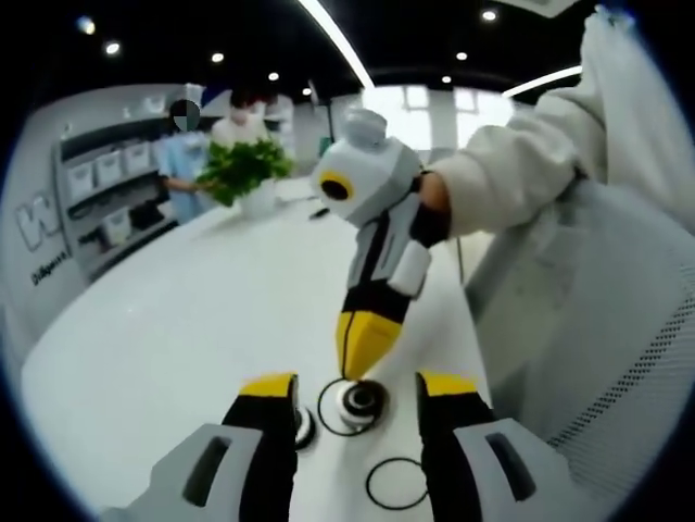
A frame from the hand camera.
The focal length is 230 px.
What distance separates the point at (205, 317) from the camera?
=> roughly 28.7 cm
Taking 310 cm as the threshold, is the point at (395, 114) beyond it from the camera? True or false?
=> true
I need to know: is the point at (311, 421) nearer the camera than the point at (206, 171) is? True or false?
=> true
Tell me if the point at (522, 336) is nearer to the camera than 13 cm. True or false?
=> false
By how much does the camera's distance to the point at (219, 308) exceed its distance to the point at (409, 412)?
=> roughly 14.7 cm
